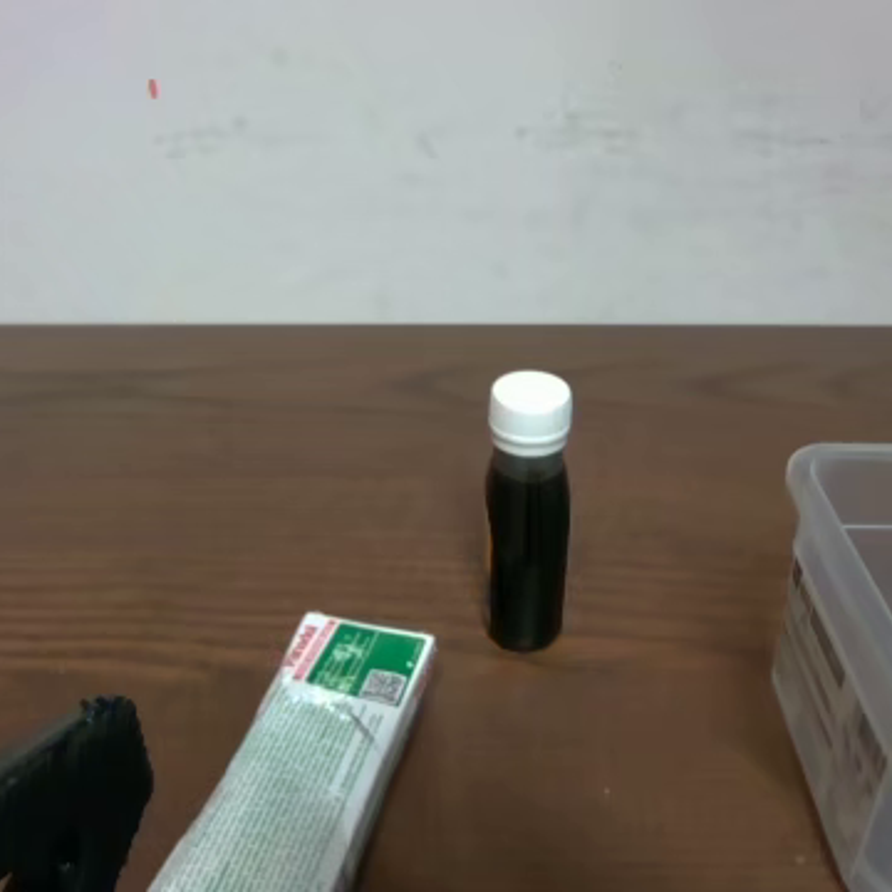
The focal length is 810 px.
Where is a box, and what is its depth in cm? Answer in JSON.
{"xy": [281, 831], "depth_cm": 23.3}
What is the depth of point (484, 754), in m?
0.293
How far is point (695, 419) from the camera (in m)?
0.500
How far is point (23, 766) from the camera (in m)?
0.074
